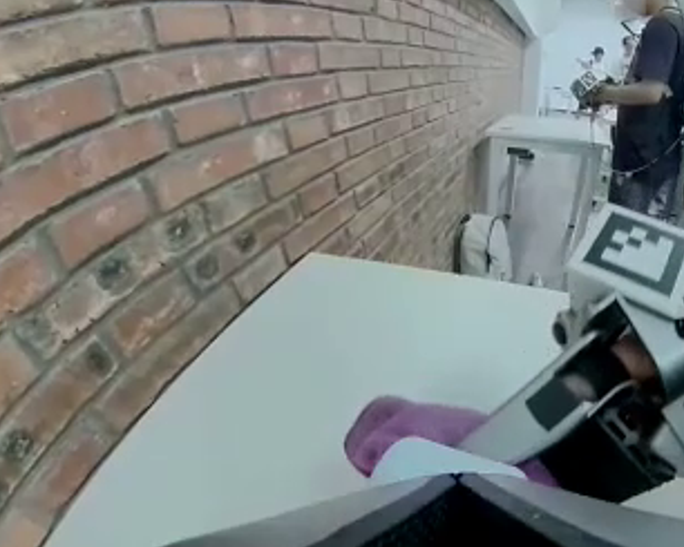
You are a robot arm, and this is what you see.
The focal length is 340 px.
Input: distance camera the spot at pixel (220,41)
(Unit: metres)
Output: Roughly 0.418 m from the viewpoint.
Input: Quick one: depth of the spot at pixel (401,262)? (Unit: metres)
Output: Roughly 1.027 m from the viewpoint.
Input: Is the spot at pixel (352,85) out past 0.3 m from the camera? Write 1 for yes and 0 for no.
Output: 1
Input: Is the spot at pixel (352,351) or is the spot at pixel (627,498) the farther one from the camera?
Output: The spot at pixel (352,351), I'd say.
